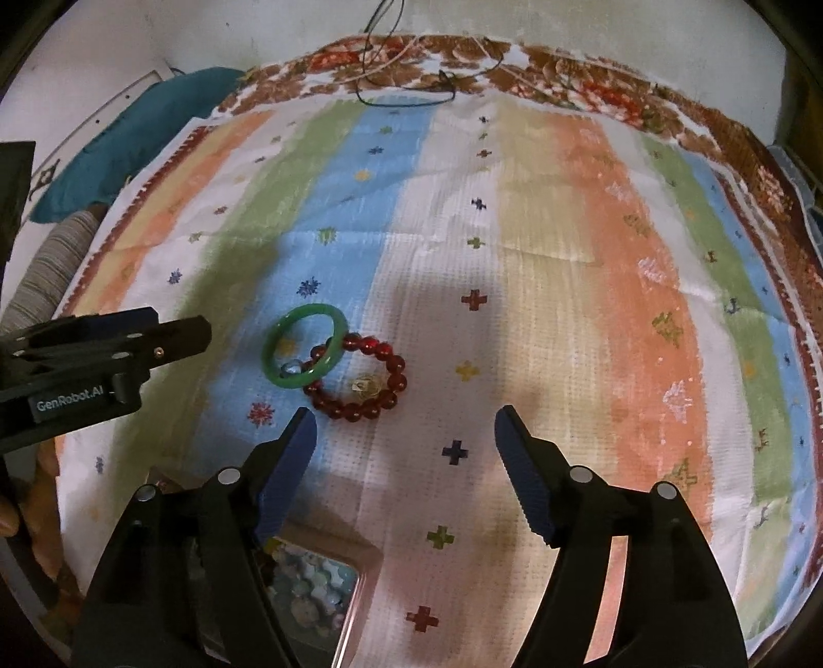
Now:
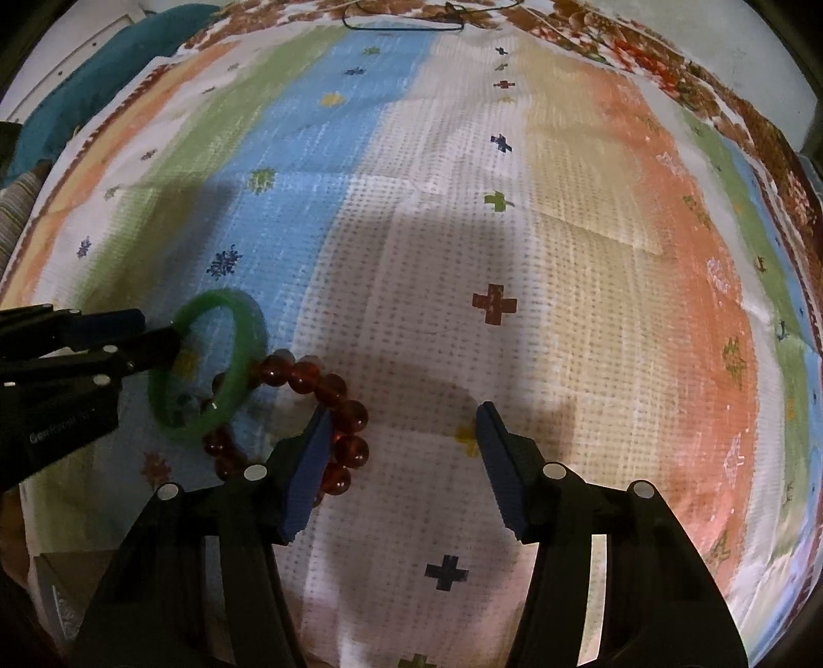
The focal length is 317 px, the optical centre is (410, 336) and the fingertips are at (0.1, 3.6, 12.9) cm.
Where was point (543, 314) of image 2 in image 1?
[503, 302]
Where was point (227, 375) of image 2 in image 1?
[328, 347]
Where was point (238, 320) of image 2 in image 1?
[333, 318]
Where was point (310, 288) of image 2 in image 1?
[369, 300]
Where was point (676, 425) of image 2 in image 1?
[610, 369]
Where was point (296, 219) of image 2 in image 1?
[354, 260]
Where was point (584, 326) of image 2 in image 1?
[529, 308]
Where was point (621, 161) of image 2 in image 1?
[569, 200]
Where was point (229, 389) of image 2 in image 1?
[330, 353]
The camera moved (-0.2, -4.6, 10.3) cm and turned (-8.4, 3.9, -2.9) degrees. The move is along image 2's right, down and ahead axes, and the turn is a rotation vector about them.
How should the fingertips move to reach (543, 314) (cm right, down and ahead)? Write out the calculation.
Same point in image 1: (503, 302)
Lens distortion: small
Without the rotation = (503, 302) rotated by (8.4, -3.9, 2.9) degrees = (485, 259)
Shift in x = 485 - 543 = -58 px
Pixels from centre = 485 - 410 = 75 px
Depth = (focal length · move right - pixels from centre · move ahead) / shift = (317 · (-0.2) - 75 · 10.3) / (-58) = (-63.4 - 772.5) / (-58) = -835.9 / (-58) = 14.4 cm
Right of the camera ≈ 6.4 cm
Down from the camera ≈ -1.0 cm
From the fingertips = (right, down, depth) - fingertips = (6.4, -1.0, 14.4) - (0.1, 3.6, 12.9) = (6.3, -4.6, 1.5) cm
Between the fingers? no
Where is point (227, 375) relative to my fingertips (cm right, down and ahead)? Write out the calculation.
Same point in image 1: (328, 347)
Lens distortion: too large to triangulate
Estimated depth ≈ 11.7 cm
Right of the camera ≈ -7.7 cm
Down from the camera ≈ 1.7 cm
From the fingertips = (right, down, depth) - fingertips = (-7.7, 1.7, 11.7) - (0.1, 3.6, 12.9) = (-7.8, -1.9, -1.2) cm
Between the fingers? no
